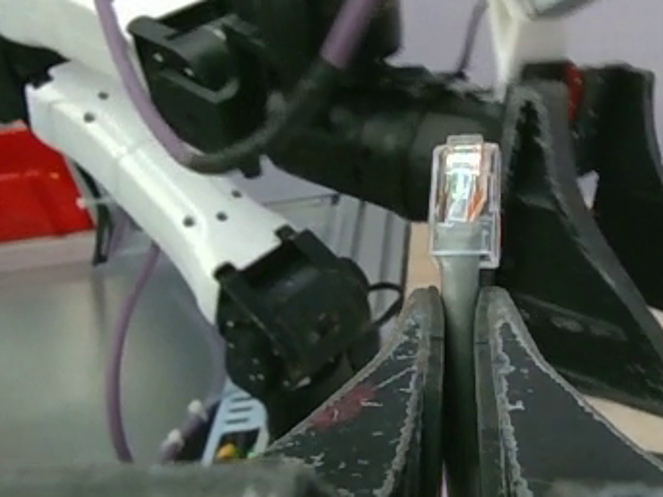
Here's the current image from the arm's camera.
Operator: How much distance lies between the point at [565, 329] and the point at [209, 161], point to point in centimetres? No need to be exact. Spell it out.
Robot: Nineteen centimetres
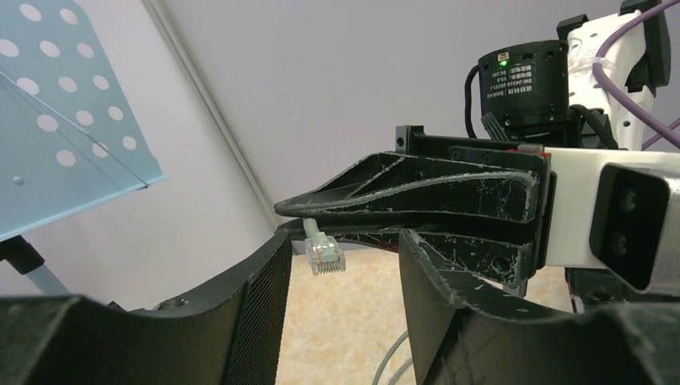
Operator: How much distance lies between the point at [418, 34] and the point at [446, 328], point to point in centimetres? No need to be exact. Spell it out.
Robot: Sixty-eight centimetres
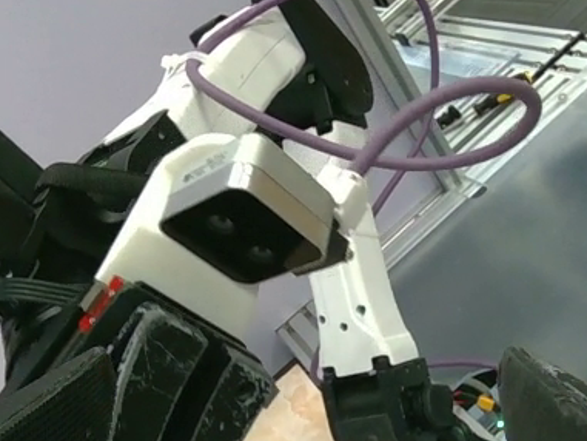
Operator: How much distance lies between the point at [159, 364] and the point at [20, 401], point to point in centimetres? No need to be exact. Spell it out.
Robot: Nine centimetres
